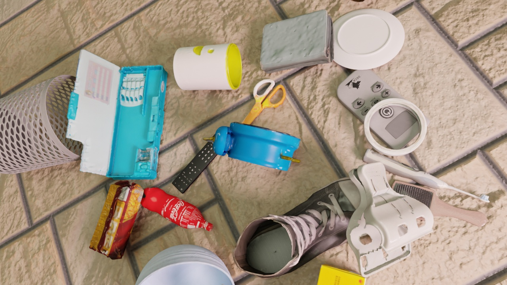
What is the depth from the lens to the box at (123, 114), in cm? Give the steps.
Edge pixels: (114, 64), (115, 179)
Physical size across the view ≈ 21.8 cm
Apparent size = √((115 - 114)² + (179 - 64)²) = 115 px
Focal length ≈ 360 px
Distance from the camera = focal length × physical size / apparent size = 360 × 21.8 / 115 = 68.2 cm
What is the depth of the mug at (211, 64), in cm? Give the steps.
Edge pixels: (173, 66), (241, 66)
Physical size across the view ≈ 12.8 cm
Apparent size = 241 - 173 = 68 px
Distance from the camera = focal length × physical size / apparent size = 360 × 12.8 / 68 = 67.8 cm
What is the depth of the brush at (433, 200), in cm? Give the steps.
Edge pixels: (393, 183), (483, 225)
Physical size across the view ≈ 14.9 cm
Apparent size = √((483 - 393)² + (225 - 183)²) = 99 px
Distance from the camera = focal length × physical size / apparent size = 360 × 14.9 / 99 = 54.2 cm
